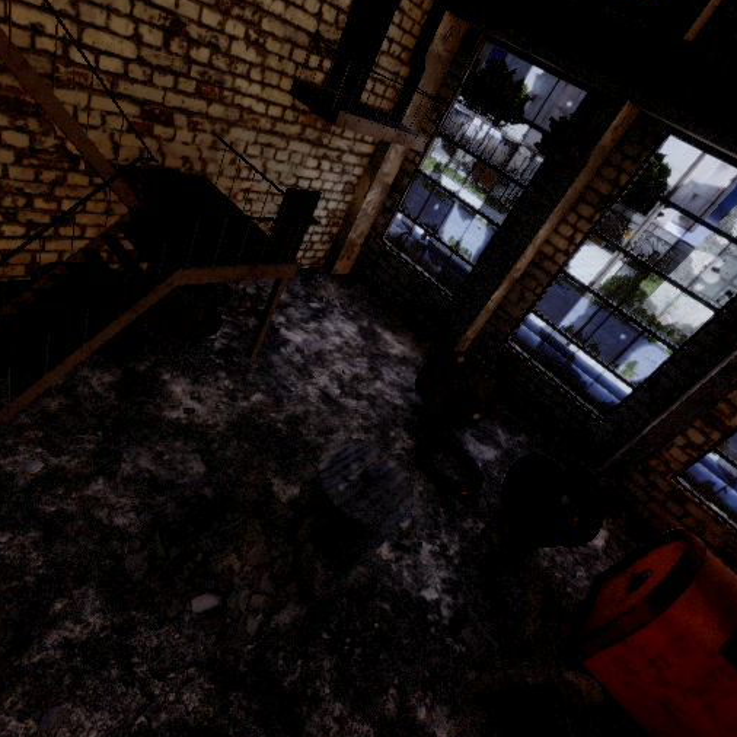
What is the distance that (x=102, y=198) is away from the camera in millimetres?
7846

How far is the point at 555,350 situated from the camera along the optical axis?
15.0 meters

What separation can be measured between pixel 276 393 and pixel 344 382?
69.6 inches

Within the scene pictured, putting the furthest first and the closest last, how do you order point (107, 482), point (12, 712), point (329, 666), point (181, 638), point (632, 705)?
point (632, 705) > point (107, 482) > point (329, 666) > point (181, 638) > point (12, 712)

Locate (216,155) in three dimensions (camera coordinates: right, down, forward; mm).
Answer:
(-2923, -4059, 8836)

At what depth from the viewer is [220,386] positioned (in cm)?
803

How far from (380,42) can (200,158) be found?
4596 mm

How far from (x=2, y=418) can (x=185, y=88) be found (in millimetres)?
5843

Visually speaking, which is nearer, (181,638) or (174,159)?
(181,638)

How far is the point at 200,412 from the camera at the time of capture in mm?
7349

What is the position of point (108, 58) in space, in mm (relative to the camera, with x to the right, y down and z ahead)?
(-3752, -4444, 6614)

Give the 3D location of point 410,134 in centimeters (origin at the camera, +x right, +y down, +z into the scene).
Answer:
(87, -504, 1025)

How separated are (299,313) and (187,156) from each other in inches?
159

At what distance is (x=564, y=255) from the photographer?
10.4 m

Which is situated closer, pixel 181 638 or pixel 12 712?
pixel 12 712

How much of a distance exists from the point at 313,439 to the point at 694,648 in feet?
19.5

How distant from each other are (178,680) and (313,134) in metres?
9.99

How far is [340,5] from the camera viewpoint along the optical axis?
8.62 meters

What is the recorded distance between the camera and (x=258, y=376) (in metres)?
8.67

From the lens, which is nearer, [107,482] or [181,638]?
[181,638]

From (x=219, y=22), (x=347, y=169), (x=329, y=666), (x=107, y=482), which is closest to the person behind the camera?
(x=329, y=666)

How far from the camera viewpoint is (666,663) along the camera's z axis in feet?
20.4

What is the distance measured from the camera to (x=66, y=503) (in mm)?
5359
